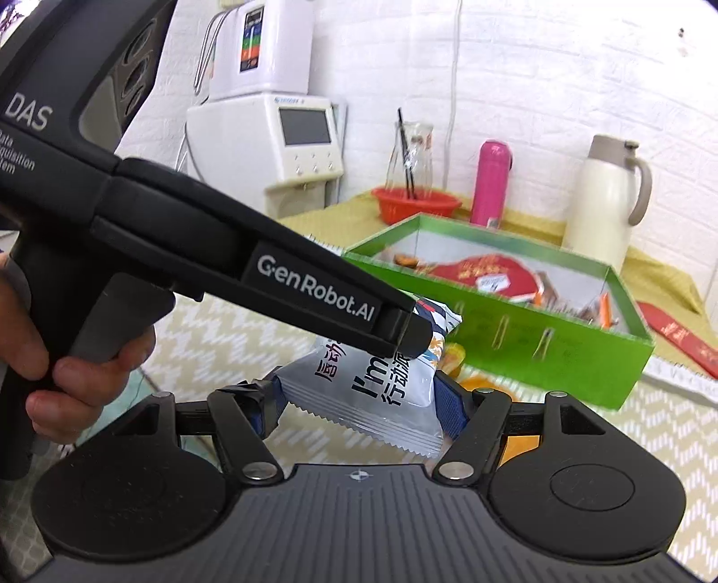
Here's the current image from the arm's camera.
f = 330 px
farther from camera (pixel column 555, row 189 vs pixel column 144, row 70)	pixel column 555, row 189
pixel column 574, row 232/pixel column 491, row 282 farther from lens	pixel column 574, row 232
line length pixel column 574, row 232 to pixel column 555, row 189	5.1 in
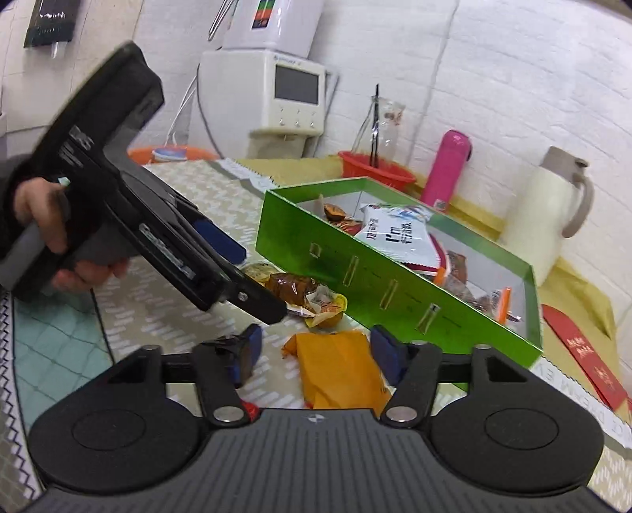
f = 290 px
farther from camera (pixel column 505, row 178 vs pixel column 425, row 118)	pixel column 425, row 118
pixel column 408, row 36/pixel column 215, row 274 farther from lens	pixel column 408, row 36
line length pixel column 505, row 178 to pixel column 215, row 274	25.0 in
